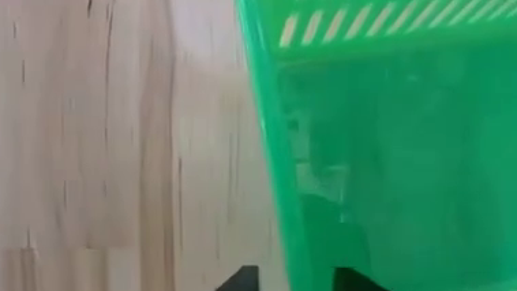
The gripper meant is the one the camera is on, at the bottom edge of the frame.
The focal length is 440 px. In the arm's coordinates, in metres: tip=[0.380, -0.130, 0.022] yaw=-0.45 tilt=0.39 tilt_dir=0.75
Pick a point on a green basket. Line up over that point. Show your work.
Green basket: at (474, 85)
Where the gripper would land: (278, 270)
Offset right in the image ≈ 0.067 m
Offset up in the image ≈ 0.062 m
Image right, in the arm's axes = (cos(yaw), sin(yaw)) = (cos(-0.45), sin(-0.45)) = (0.900, -0.435)
Image up, in the arm's axes = (-sin(yaw), cos(yaw)) = (0.435, 0.900)
Move = offset right × image right + offset up × image up = 0.067 × (0.900, -0.435) + 0.062 × (0.435, 0.900) = (0.087, 0.027) m
Target = tip + move = (0.380, -0.130) + (0.087, 0.027) = (0.467, -0.103) m
Distance to move = √(0.087² + 0.027²) = 0.091 m
Already lined up (within 0.02 m)? 0.091 ≥ 0.02, so no
